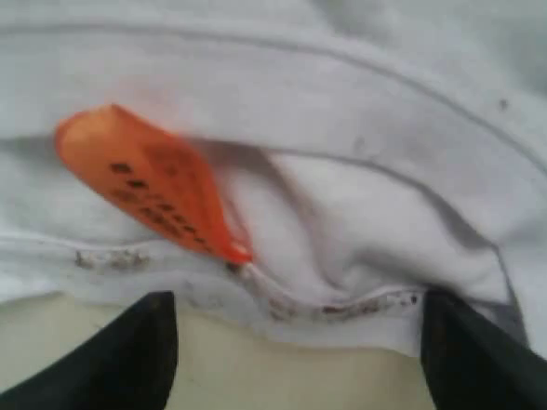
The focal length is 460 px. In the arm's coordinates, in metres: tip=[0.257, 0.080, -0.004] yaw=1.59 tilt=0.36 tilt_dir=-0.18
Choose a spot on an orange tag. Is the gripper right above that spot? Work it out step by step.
Orange tag: pixel (145, 171)
Going straight down, the gripper lands at: (302, 324)
Offset right in the picture ≈ -0.023 m
Offset up in the picture ≈ 0.062 m
Picture right, in the arm's axes = (cos(yaw), sin(yaw)) = (cos(1.59), sin(1.59)) = (-0.019, 1.000)
Picture up, in the arm's axes = (-sin(yaw), cos(yaw)) = (-1.000, -0.019)
Move = offset right × picture right + offset up × picture up = -0.023 × (-0.019, 1.000) + 0.062 × (-1.000, -0.019) = (-0.062, -0.024) m
Goal = tip + move = (0.257, 0.080) + (-0.062, -0.024) = (0.195, 0.056) m
Distance to move = √((-0.062)² + (-0.024)²) = 0.066 m
Lined up (within 0.02 m)? 0.066 ≥ 0.02, so no
